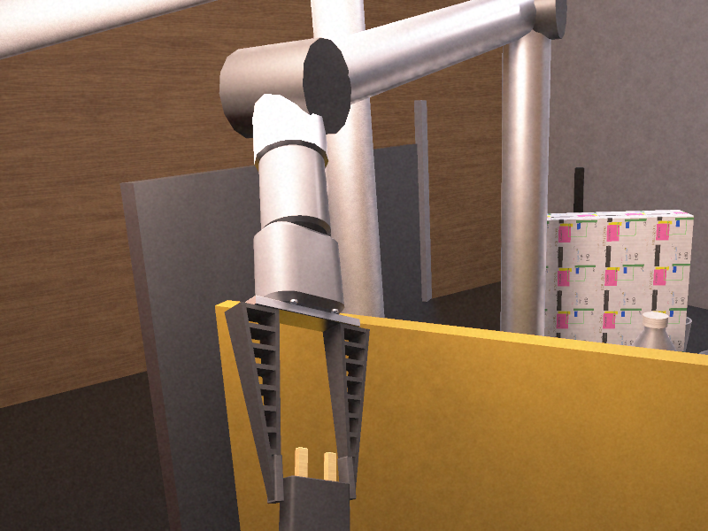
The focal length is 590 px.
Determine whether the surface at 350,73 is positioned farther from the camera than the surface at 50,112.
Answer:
No.
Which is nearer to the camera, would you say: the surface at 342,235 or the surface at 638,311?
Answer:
The surface at 342,235.
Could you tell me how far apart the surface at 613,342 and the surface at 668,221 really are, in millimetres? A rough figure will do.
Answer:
About 188 mm.
